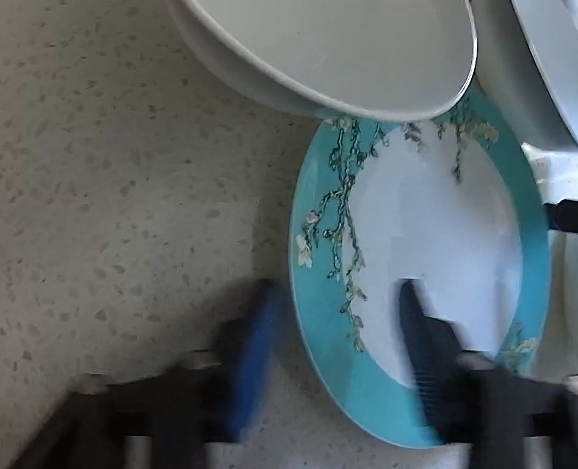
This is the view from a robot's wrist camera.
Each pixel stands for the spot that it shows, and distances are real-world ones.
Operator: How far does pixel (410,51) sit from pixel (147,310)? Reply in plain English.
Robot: Estimated: 13.7 cm.
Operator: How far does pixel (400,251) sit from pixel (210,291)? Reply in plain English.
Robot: Estimated: 8.5 cm.
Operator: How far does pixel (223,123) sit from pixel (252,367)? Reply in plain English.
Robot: Estimated: 8.9 cm.
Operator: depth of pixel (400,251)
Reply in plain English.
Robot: 16.2 cm, roughly.
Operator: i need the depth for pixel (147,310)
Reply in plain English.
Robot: I'd say 11.4 cm.
